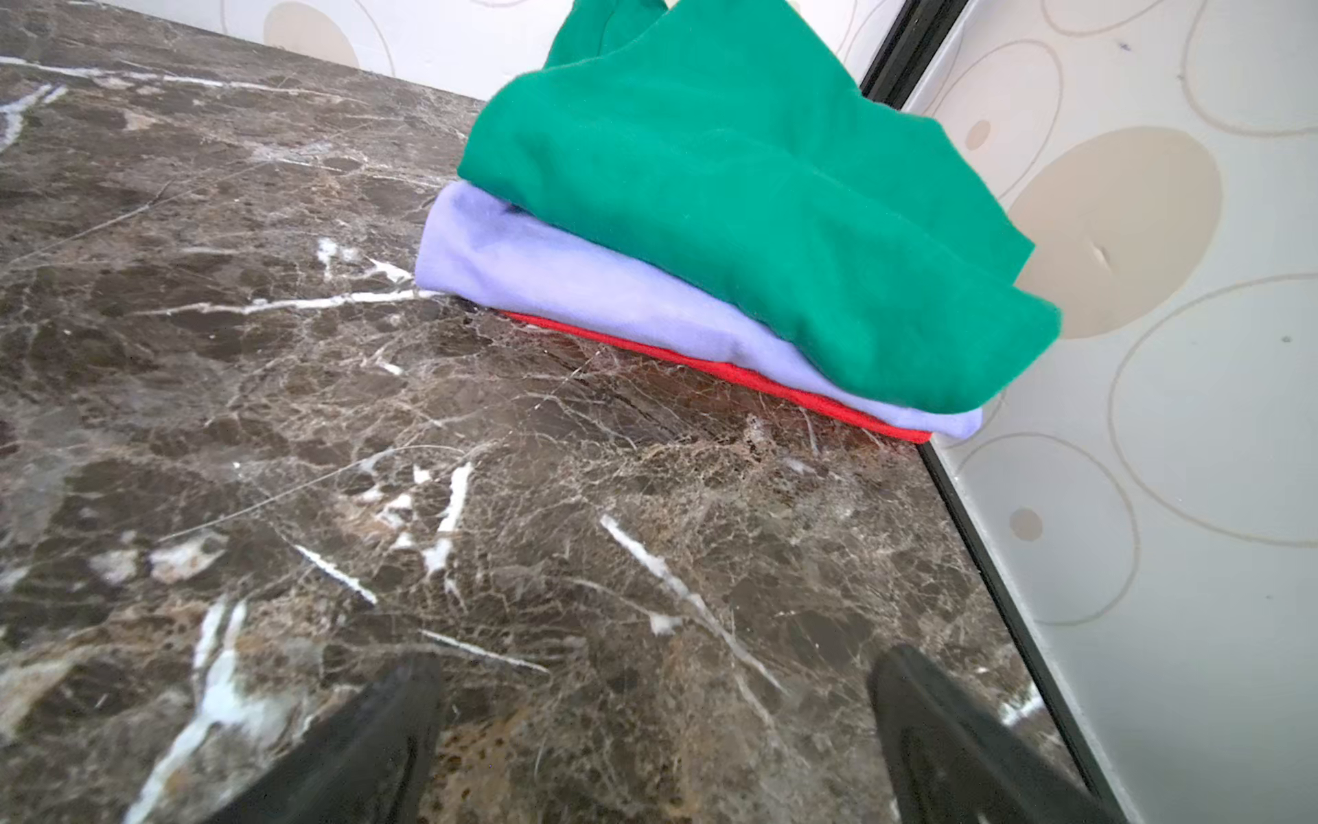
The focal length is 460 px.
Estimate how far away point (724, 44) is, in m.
0.233
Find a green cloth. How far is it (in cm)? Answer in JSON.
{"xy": [692, 141], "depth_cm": 18.7}
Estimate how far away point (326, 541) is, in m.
0.147
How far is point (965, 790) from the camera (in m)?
0.073
